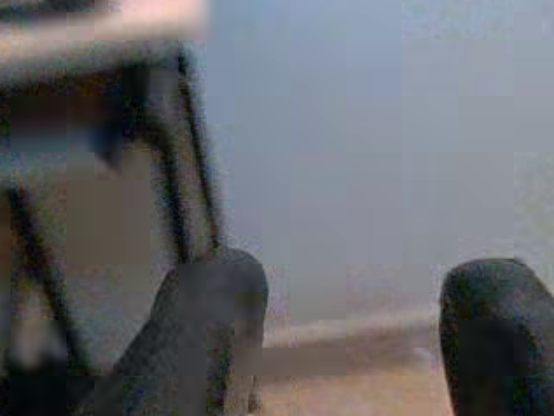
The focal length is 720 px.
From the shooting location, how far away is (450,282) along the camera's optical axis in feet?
0.315

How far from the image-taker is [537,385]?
6.8 cm

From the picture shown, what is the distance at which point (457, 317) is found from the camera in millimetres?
90

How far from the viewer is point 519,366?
7.0cm

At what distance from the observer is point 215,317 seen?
7.7cm

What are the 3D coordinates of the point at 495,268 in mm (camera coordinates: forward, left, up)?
(94, -29, -8)

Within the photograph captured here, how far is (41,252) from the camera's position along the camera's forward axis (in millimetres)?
897

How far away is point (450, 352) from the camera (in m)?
0.093

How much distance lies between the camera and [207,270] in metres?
0.090

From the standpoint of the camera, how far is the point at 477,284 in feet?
0.288
